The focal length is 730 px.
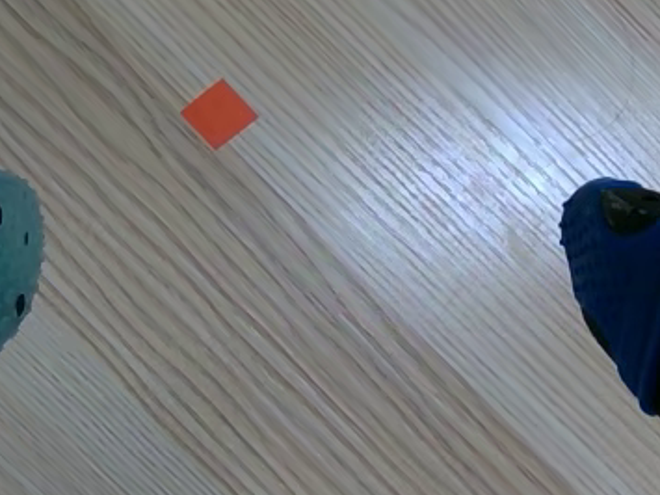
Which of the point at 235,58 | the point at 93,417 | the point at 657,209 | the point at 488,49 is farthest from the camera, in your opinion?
the point at 488,49

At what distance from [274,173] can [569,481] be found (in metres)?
0.157

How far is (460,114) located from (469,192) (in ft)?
0.102

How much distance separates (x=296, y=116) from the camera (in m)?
0.266

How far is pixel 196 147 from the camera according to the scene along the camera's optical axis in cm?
25.8

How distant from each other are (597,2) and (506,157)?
84 mm

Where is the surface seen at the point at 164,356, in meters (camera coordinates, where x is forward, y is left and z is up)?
(0.249, 0.055, -0.036)

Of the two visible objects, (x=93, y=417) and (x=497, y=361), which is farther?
(x=497, y=361)

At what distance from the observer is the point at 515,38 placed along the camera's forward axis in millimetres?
288

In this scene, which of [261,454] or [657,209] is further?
[261,454]

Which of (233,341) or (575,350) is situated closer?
(233,341)

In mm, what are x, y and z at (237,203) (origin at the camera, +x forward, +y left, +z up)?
(259, 33, 16)

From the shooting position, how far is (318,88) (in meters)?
0.269

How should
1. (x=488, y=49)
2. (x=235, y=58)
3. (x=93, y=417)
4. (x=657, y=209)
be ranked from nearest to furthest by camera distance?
(x=657, y=209) < (x=93, y=417) < (x=235, y=58) < (x=488, y=49)

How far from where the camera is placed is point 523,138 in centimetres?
28.3

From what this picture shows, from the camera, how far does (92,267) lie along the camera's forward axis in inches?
9.74

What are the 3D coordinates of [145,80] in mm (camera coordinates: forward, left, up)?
(257, 65, 59)

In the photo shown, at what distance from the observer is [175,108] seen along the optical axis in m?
0.258

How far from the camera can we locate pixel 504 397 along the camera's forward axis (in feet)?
0.885

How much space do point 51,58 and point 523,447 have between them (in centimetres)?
21.8

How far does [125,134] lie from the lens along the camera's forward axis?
0.833ft

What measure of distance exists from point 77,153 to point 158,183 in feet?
0.095

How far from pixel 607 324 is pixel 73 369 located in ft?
0.612
